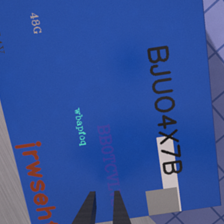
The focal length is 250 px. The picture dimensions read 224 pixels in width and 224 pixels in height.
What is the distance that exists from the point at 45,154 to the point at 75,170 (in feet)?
0.066

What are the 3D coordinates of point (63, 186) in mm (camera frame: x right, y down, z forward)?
(-29, 45, 155)

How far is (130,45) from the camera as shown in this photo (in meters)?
0.137

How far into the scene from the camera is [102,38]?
0.450 feet

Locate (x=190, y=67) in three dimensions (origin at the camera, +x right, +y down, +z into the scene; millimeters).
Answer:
(43, -24, 136)

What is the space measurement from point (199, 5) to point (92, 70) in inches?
2.60

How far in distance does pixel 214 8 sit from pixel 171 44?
6.2cm

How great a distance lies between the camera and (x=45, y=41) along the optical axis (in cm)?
14.0

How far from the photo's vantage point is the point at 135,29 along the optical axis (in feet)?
0.443

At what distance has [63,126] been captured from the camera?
148 millimetres

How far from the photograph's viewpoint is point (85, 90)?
0.470 ft

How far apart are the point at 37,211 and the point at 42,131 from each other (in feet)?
0.165

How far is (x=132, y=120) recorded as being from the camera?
14.4 cm

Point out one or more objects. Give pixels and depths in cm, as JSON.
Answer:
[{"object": "box", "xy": [105, 103], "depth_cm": 14.4}]

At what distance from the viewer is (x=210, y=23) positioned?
171 mm
